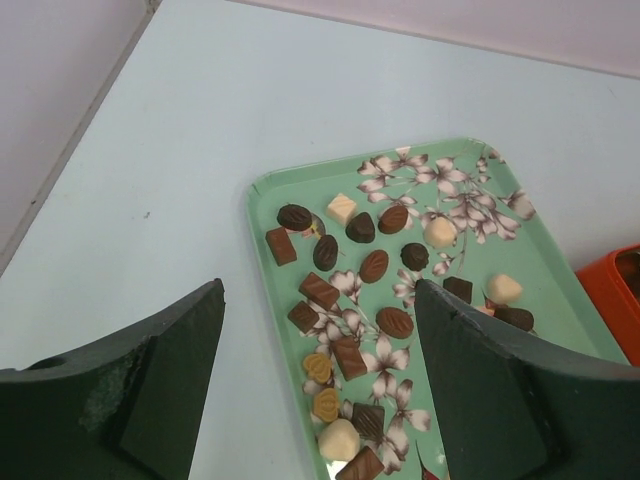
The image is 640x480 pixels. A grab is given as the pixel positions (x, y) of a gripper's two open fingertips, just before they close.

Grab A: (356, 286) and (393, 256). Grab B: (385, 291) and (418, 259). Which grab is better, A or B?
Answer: A

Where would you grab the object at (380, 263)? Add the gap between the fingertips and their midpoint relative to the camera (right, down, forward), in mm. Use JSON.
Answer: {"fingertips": [[357, 254], [390, 285]], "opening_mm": 45, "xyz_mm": [50, 26, 390]}

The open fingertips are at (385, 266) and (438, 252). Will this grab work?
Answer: No

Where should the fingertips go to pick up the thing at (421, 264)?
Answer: [[392, 244], [434, 273]]

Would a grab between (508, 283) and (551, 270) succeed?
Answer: No

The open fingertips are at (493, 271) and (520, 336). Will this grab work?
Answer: Yes

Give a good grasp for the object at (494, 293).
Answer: [[482, 306], [527, 300]]

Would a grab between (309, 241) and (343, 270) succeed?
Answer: Yes

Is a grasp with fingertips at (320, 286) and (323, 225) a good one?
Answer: No

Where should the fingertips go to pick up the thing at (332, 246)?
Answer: [[306, 243], [346, 268]]

